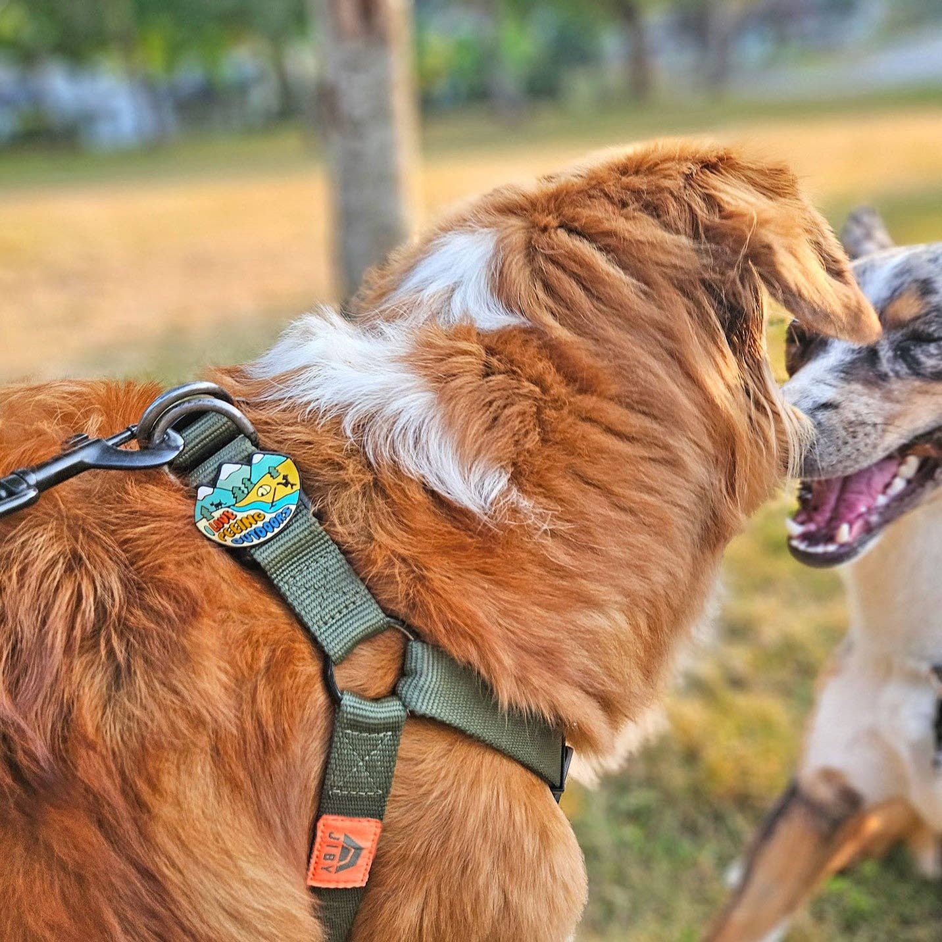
Question: how far between pixel x=542, y=672 and the round dog tag near x=248, y=500
Tell me briefly.
Answer: Somewhere around 16 centimeters.

Question: what is distance of the round dog tag to the camera
Tell me briefly.
Answer: 64 centimeters, roughly.

Question: Depth to pixel x=542, y=672, please. Tell me briefly.
Answer: About 67 centimeters.

